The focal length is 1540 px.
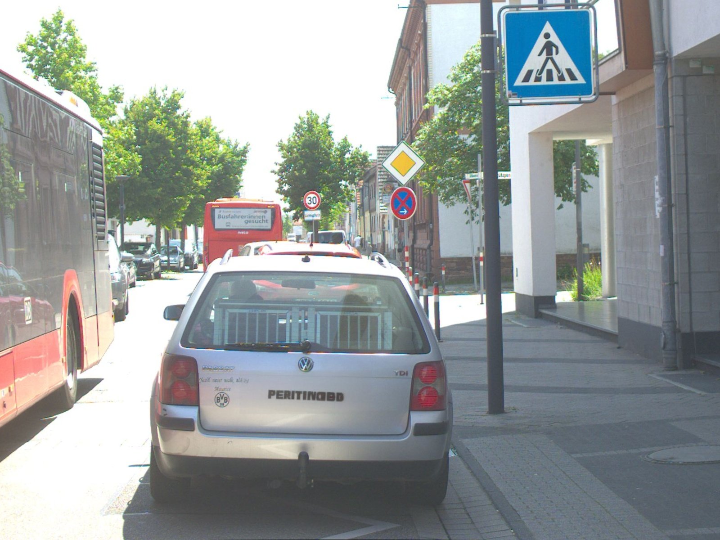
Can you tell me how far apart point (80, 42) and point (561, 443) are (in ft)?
137

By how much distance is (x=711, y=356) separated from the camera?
51.9 feet

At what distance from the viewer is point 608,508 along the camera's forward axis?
8816 millimetres

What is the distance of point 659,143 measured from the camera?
1721 centimetres

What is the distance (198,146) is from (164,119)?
2.08 m

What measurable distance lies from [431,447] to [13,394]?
378 cm

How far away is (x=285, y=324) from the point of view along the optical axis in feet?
28.3

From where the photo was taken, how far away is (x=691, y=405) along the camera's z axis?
12949 mm

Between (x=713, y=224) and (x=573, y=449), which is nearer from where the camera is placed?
(x=573, y=449)

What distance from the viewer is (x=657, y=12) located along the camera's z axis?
52.4 ft

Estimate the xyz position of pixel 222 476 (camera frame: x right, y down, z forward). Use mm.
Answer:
(-708, 1059, 7959)

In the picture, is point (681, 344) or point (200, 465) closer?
point (200, 465)

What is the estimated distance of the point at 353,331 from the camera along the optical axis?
8.14m

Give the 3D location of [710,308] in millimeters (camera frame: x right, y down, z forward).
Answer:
(3586, 394, 15830)

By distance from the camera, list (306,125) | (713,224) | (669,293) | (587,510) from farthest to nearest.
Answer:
(306,125), (669,293), (713,224), (587,510)

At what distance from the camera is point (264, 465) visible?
7.95 meters

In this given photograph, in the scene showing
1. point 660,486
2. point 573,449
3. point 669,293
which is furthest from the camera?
point 669,293

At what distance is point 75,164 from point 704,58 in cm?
657

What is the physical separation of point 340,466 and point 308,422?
0.28 metres

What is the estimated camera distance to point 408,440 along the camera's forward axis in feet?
26.5

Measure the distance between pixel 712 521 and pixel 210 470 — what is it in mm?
2685

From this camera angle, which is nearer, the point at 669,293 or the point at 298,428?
the point at 298,428

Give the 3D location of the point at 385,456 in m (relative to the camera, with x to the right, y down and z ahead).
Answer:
(0.13, 0.96, 7.99)
